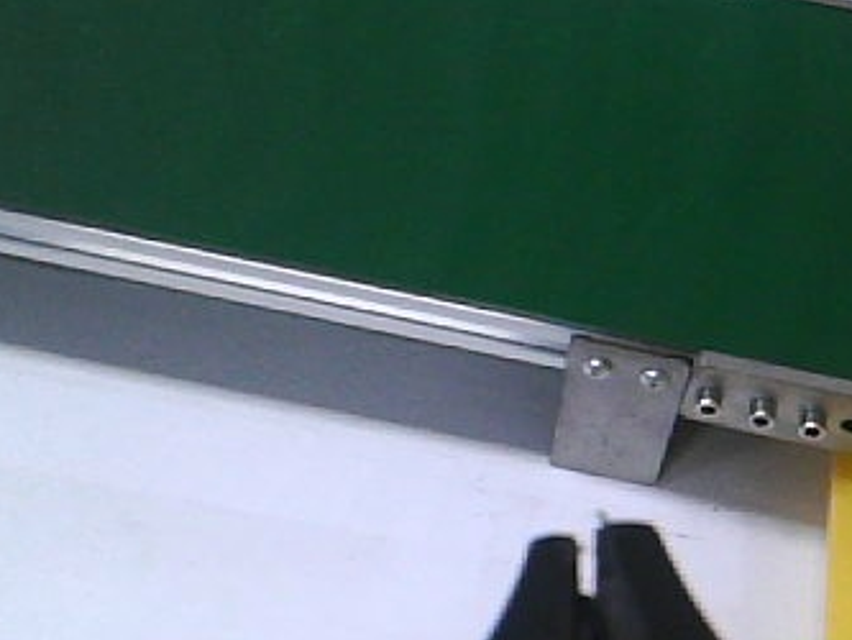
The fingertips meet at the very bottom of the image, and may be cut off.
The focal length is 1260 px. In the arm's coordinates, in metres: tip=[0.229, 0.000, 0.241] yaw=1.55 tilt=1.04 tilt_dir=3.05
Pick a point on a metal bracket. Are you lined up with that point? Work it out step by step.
Metal bracket: pixel (623, 390)
Going straight down, the gripper lands: below the picture
Error right in the picture: about 0.025 m
Error up in the picture: about 0.146 m
Picture right, in the arm's axes = (cos(yaw), sin(yaw)) = (cos(1.55), sin(1.55)) = (0.021, 1.000)
Picture up, in the arm's axes = (-sin(yaw), cos(yaw)) = (-1.000, 0.021)
Move = error right * picture right + error up * picture up = 0.025 * (0.021, 1.000) + 0.146 * (-1.000, 0.021) = (-0.145, 0.028) m
Goal = tip + move = (0.229, 0.000) + (-0.145, 0.028) = (0.084, 0.028) m
Length of the move = sqrt((-0.145)^2 + 0.028^2) = 0.148 m
Lined up (within 0.02 m)? 0.148 >= 0.02, so no
